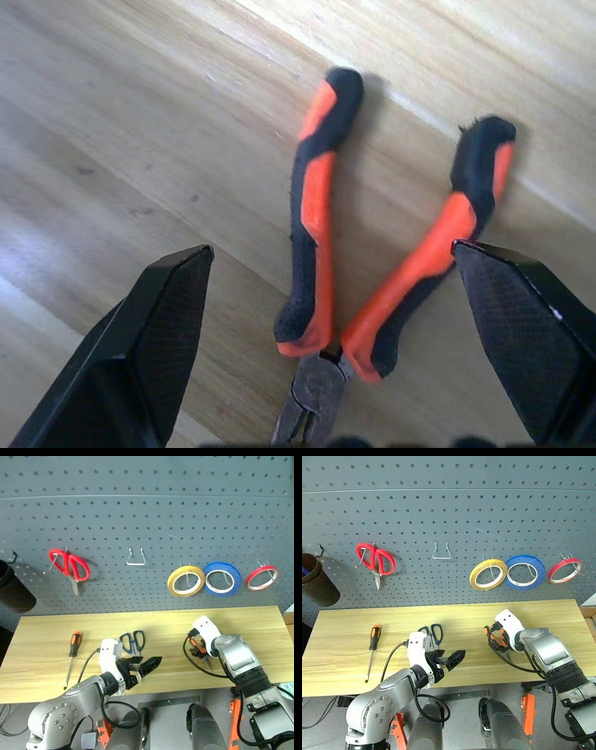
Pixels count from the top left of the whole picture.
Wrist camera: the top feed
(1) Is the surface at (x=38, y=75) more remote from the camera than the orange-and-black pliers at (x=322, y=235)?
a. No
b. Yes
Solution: b
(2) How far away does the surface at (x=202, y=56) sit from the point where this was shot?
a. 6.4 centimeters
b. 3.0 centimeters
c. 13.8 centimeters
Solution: c
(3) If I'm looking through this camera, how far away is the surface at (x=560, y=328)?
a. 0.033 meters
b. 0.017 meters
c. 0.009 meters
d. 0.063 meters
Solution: d
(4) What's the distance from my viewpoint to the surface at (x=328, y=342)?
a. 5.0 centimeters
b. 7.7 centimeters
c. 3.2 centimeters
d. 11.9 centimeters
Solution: d
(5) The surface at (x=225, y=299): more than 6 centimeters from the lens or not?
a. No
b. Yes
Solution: b
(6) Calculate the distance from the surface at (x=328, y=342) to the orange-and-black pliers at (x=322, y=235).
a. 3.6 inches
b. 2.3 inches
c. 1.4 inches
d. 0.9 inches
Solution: c
